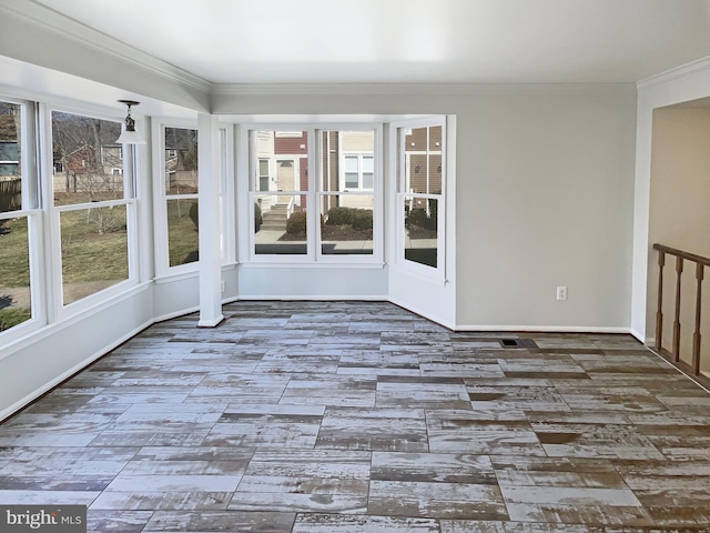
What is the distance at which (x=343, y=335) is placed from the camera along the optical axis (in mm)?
6000

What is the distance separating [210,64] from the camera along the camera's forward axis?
192 inches

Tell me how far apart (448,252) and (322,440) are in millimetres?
2956

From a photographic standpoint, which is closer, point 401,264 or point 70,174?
point 70,174

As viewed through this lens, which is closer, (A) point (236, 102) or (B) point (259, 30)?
(B) point (259, 30)

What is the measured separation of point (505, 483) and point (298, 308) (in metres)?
4.26

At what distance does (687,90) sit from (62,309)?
487 cm

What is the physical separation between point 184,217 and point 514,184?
337 cm

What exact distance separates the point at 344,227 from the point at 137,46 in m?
3.81

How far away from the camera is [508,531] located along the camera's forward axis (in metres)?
2.73

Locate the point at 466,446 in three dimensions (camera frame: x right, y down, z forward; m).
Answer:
(0.61, 0.99, 3.58)

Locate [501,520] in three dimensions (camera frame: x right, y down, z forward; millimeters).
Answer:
(636, 1097, 2824)

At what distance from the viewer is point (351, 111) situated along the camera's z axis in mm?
6039

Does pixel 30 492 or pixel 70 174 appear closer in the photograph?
pixel 30 492

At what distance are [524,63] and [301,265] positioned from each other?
3650 mm

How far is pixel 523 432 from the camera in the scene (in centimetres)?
377

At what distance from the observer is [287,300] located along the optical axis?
7.54 m

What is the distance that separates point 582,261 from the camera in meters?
5.98

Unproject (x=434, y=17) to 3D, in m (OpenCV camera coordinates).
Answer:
(0.41, -1.28, 3.36)

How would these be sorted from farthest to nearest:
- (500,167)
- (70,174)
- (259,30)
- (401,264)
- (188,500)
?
(401,264)
(500,167)
(70,174)
(259,30)
(188,500)

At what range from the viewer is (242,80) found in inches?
224

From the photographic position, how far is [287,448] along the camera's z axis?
3.57m

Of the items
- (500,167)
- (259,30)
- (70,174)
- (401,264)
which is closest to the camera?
(259,30)
